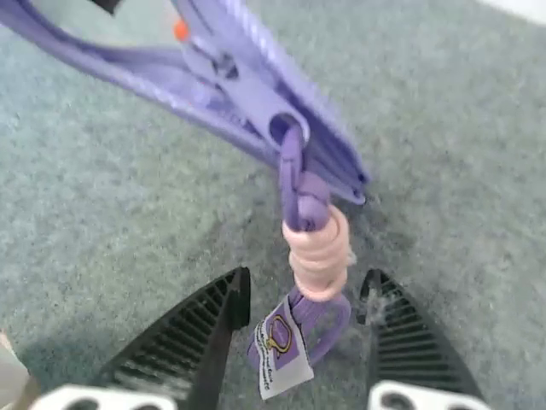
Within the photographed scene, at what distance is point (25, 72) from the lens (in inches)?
13.75

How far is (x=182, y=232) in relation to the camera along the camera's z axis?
0.247 m

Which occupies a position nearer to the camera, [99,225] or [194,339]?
[194,339]

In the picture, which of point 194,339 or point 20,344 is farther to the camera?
point 20,344

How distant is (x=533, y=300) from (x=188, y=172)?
0.757 feet

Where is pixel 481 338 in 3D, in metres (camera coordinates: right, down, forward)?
(0.107, 0.071, 0.207)

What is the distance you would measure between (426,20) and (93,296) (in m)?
0.385

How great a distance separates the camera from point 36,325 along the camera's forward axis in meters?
0.214

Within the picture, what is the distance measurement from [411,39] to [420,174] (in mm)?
167

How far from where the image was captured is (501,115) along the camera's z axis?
0.305m

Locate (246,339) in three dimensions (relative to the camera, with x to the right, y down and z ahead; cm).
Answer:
(-1.9, 7.2, 20.8)

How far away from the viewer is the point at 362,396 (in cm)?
19.1

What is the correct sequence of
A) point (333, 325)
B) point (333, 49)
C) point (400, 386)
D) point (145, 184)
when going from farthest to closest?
point (333, 49), point (145, 184), point (333, 325), point (400, 386)

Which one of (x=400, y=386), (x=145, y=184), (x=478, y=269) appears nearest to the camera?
(x=400, y=386)

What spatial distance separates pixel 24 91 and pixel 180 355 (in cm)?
34.2

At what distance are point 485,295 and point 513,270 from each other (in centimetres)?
2.6

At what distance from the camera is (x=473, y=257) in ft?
0.770

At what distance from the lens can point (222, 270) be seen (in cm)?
23.2

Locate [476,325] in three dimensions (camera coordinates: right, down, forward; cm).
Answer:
(10.6, 6.5, 21.1)

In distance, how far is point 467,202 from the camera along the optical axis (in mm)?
258

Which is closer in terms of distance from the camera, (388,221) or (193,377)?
(193,377)

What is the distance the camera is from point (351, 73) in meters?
0.339

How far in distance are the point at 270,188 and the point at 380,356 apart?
0.187 m
